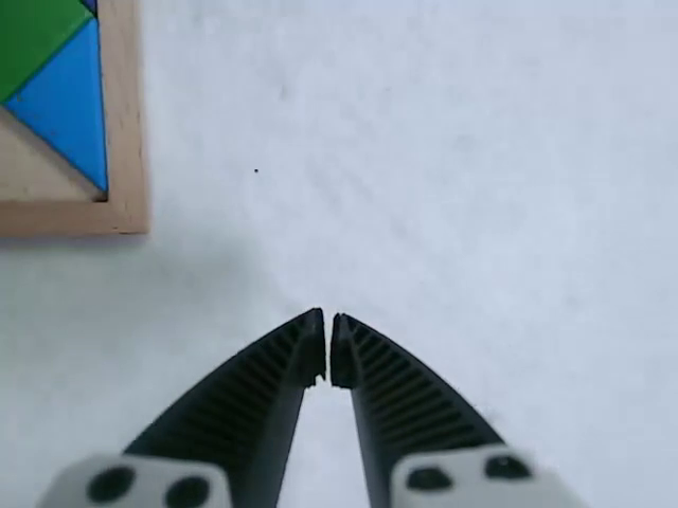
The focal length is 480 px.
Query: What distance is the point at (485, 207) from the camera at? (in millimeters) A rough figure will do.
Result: 168 millimeters
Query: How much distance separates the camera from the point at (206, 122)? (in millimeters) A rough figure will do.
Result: 146 millimeters
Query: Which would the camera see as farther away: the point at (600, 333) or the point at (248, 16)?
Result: The point at (600, 333)
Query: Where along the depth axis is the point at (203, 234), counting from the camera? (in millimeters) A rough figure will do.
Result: 152 millimeters
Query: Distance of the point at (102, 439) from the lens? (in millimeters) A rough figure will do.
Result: 156 millimeters
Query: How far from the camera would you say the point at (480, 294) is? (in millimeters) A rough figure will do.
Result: 173 millimeters
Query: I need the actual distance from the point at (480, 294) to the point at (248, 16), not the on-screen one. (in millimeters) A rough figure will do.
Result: 120 millimeters
